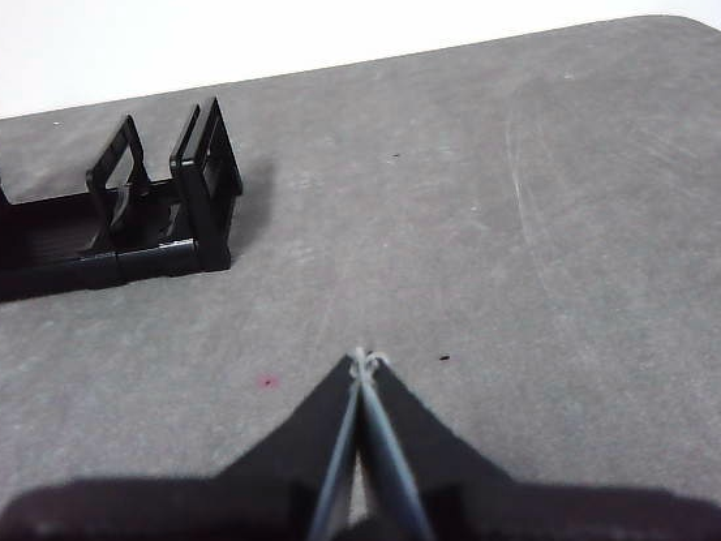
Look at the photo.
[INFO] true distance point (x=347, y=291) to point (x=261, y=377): 8 cm
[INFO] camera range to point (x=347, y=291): 35 cm
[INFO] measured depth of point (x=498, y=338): 30 cm
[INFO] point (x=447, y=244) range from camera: 37 cm
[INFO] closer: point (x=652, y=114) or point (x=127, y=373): point (x=127, y=373)
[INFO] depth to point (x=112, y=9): 68 cm
